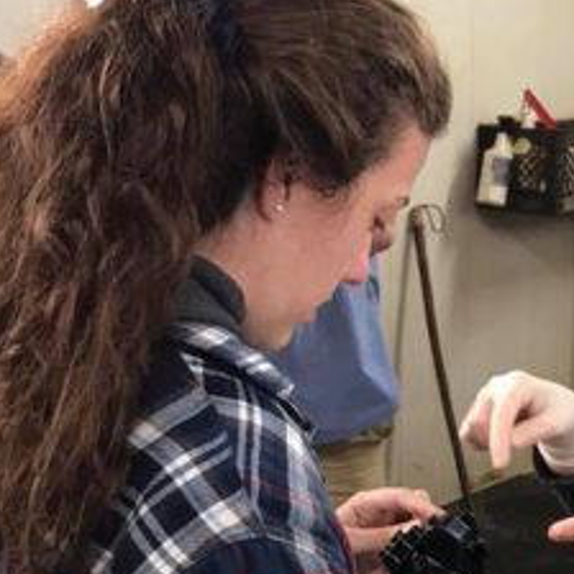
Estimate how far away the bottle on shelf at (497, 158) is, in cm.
353.3
